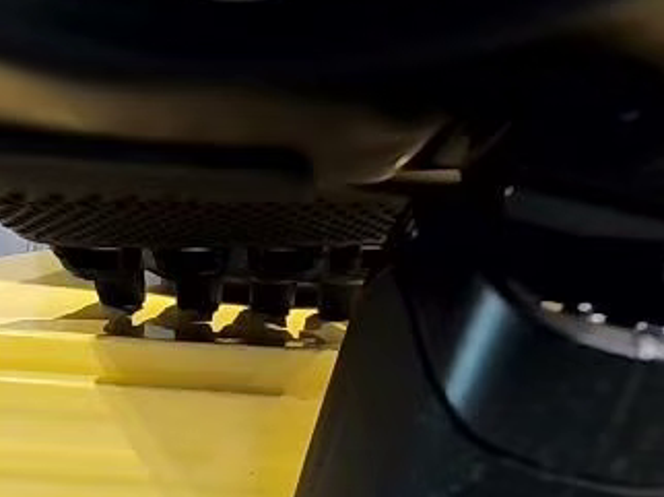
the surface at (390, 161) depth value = 7 cm
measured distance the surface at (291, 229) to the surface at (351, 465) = 3 cm
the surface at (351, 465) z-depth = 7 cm
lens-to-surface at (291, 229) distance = 8 cm
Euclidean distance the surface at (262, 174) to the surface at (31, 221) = 3 cm
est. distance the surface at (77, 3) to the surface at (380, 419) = 5 cm
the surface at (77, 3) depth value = 5 cm
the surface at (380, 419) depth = 7 cm
